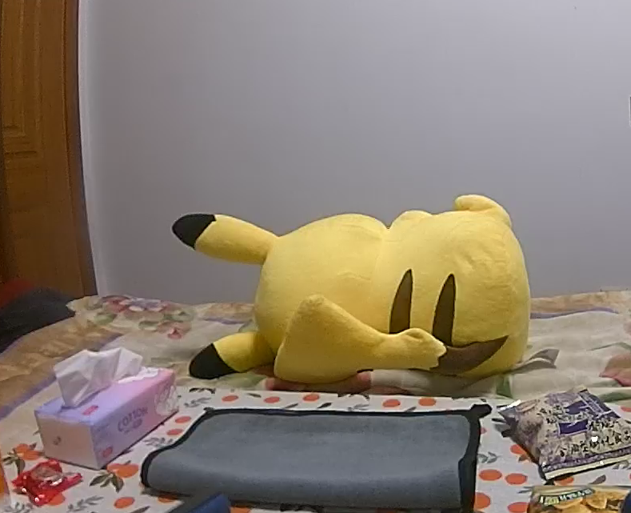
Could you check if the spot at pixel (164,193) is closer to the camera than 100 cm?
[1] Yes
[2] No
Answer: 2
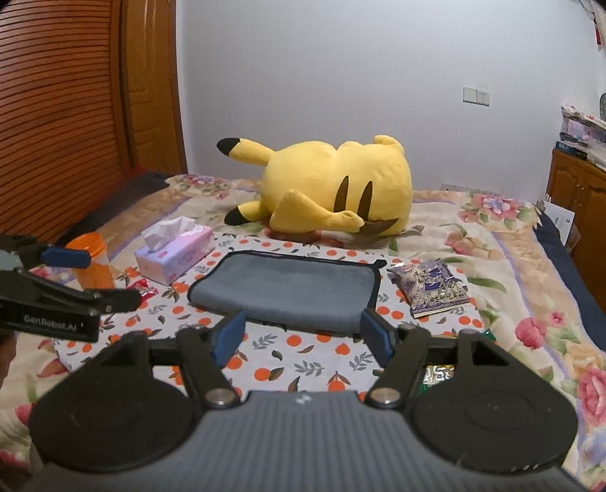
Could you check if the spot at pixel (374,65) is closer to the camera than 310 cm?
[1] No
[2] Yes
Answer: 2
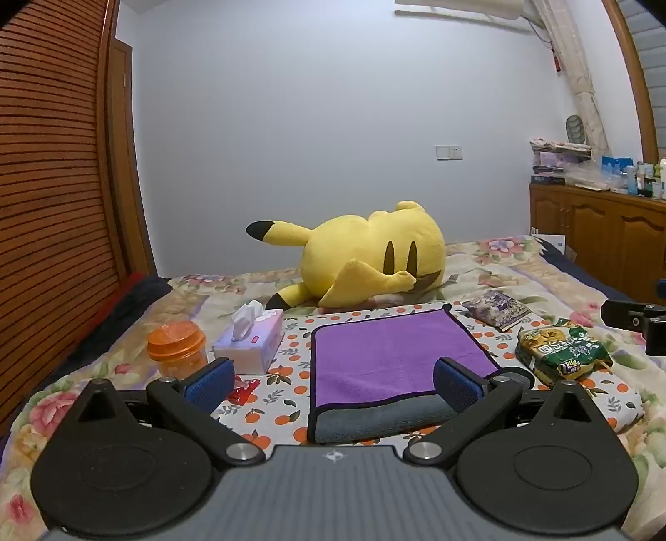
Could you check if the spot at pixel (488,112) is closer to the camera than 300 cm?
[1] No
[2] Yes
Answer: 2
